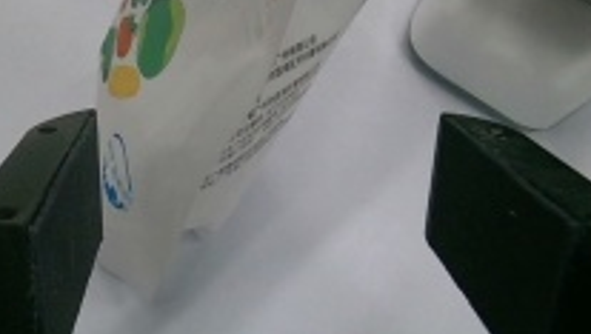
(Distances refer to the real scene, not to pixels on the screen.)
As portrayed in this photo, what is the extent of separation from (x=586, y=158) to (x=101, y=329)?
0.681ft

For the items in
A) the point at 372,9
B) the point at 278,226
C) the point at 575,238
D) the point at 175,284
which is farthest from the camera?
the point at 372,9

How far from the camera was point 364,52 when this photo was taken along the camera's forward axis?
0.25m

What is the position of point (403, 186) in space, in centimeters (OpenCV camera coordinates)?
(3.7, 0.7, 22.9)

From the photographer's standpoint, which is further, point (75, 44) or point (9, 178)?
point (75, 44)

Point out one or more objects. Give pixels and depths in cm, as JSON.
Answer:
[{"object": "bag", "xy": [229, 21], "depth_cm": 12.1}]

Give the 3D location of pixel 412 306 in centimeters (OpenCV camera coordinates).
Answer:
(3.6, 4.5, 20.7)

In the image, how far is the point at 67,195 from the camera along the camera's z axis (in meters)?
0.08

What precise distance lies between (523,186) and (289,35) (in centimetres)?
5.3

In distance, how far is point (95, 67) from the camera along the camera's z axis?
202 mm

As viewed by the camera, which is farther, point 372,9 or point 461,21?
point 372,9

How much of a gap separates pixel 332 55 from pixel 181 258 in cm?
10.6

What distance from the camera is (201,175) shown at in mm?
133

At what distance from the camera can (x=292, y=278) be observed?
0.637 feet

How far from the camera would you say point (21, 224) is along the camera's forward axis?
2.69 inches

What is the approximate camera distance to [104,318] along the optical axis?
0.17 meters

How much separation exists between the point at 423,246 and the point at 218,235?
0.07 metres

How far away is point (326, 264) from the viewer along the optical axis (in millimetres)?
201
